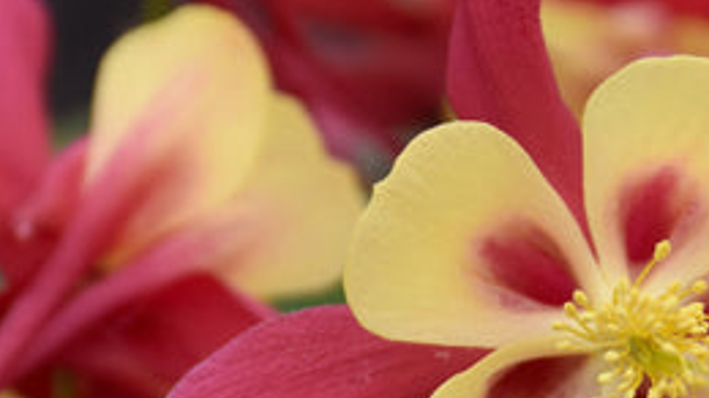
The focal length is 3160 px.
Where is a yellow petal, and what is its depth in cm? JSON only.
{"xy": [178, 118], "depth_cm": 33.4}
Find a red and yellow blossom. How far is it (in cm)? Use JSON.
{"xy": [642, 320], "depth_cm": 29.1}
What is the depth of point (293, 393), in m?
0.281
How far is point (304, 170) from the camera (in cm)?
34.2
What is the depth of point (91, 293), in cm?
33.1
